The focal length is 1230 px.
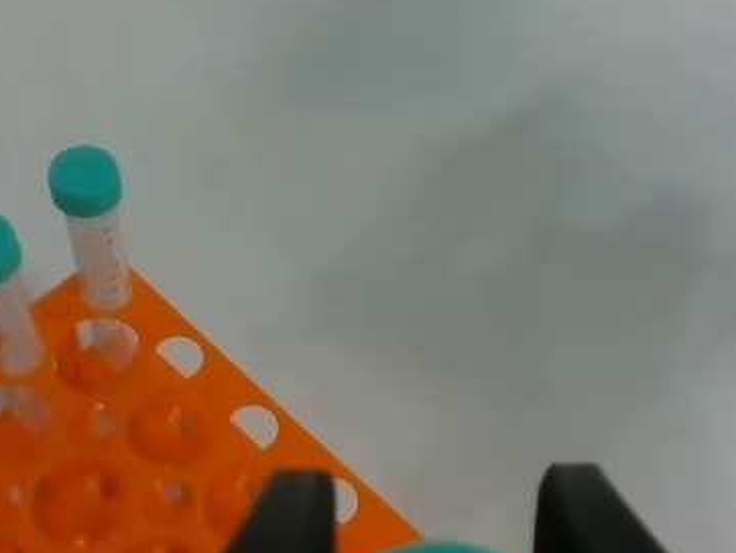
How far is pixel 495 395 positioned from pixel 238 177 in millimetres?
141

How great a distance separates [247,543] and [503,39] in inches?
19.01

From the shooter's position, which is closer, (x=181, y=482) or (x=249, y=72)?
(x=181, y=482)

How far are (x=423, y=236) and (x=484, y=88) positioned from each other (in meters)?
0.088

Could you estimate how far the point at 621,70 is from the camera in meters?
0.557

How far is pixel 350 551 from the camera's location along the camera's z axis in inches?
14.71

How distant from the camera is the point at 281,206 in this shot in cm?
50.2

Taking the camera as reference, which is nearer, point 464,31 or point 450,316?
point 450,316

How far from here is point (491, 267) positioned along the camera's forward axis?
1.609ft

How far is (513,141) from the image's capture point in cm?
52.9

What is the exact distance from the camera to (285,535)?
0.105m

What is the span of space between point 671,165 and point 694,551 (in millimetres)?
174

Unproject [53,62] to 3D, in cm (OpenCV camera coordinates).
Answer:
(-13.7, -9.4, 54.5)

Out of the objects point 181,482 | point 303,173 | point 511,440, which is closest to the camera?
point 181,482

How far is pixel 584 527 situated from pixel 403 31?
18.75 inches

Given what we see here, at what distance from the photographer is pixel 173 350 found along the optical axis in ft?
1.383

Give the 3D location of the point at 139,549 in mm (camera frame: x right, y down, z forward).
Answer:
(-68, 81, 372)

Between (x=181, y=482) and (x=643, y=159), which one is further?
(x=643, y=159)

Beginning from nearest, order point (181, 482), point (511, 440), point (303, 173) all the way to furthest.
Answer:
1. point (181, 482)
2. point (511, 440)
3. point (303, 173)

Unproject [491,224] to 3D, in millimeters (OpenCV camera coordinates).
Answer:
(50, -21, 502)

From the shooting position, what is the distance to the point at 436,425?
450mm

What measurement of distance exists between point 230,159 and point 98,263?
15.0 cm

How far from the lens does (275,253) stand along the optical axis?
48.9 cm
